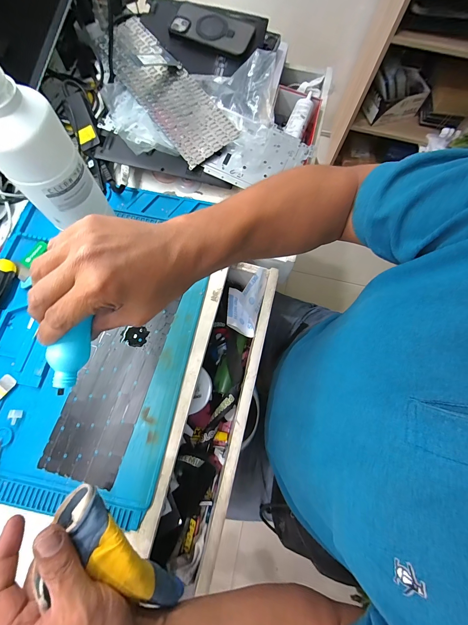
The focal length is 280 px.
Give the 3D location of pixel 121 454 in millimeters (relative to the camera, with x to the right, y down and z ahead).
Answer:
(-145, 184, 357)

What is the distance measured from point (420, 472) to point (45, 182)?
17.04 inches

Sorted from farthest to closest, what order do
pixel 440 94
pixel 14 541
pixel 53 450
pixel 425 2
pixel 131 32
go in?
pixel 440 94 > pixel 425 2 > pixel 131 32 > pixel 53 450 > pixel 14 541

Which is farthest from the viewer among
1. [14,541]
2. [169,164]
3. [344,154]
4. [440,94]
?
[344,154]

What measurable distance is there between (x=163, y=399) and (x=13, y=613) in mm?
213

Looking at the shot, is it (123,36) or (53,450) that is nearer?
(53,450)

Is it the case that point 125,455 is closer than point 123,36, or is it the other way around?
point 125,455

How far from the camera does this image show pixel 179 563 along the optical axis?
0.40 m

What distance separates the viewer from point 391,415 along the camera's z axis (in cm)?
23.1

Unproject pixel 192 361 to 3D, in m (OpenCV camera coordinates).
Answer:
(-0.059, 0.071, 0.396)

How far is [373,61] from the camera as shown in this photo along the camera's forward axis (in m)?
0.87

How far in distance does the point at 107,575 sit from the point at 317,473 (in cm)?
21.3

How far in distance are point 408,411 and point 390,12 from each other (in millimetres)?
1110

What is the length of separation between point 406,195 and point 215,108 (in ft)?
1.19

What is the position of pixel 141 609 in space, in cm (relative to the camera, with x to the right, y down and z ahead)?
(-8.6, 27.5, 25.6)

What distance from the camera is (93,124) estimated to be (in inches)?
18.39

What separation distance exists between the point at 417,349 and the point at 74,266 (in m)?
0.28

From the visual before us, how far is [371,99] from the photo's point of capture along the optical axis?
0.97 m

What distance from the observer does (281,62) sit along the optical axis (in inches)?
23.37

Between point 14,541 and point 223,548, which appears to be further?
point 223,548

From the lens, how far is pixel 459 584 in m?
0.17

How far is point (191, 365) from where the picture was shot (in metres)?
0.40

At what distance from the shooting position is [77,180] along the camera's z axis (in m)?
0.32
